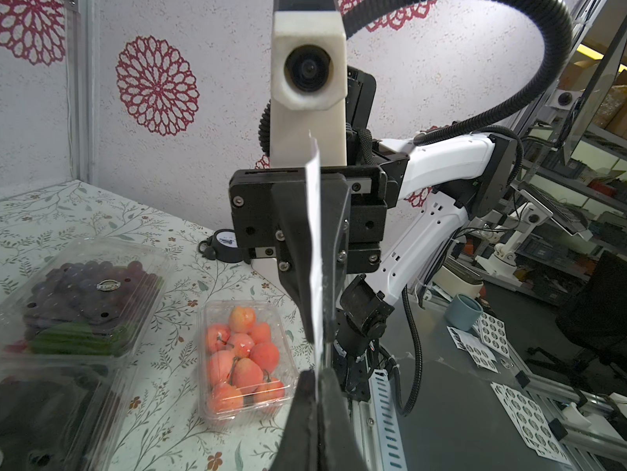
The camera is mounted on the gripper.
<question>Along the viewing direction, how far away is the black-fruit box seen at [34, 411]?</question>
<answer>23.8 centimetres.</answer>
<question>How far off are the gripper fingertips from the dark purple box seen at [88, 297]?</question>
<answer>38.5 centimetres.</answer>
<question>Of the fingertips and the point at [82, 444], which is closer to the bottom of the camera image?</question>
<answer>The point at [82, 444].</answer>
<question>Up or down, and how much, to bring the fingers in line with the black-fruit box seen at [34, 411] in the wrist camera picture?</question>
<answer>Down: 15.6 centimetres.</answer>
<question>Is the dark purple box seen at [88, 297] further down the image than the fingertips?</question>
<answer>No.</answer>
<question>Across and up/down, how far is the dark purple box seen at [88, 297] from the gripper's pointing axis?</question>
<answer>Left: 30.0 centimetres, down: 13.3 centimetres.</answer>
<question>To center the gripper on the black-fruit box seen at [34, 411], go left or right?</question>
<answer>Left.</answer>
